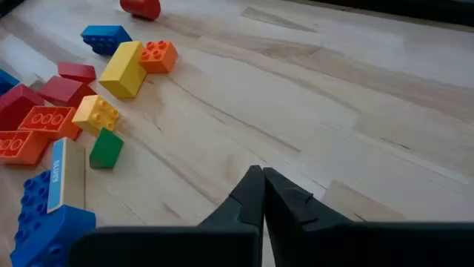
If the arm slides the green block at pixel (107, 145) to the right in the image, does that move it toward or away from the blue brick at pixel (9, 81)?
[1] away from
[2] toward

[1]

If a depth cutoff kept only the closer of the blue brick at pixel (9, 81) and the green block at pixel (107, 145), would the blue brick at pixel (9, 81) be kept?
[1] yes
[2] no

[2]

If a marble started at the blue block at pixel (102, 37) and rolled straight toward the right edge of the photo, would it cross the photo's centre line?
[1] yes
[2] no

[1]

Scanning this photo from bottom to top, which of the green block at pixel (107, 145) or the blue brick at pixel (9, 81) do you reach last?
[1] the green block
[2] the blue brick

[2]

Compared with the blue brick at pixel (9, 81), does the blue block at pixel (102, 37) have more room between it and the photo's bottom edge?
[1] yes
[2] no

[1]

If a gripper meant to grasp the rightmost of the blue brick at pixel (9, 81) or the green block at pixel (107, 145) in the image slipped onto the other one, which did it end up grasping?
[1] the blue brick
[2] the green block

[1]

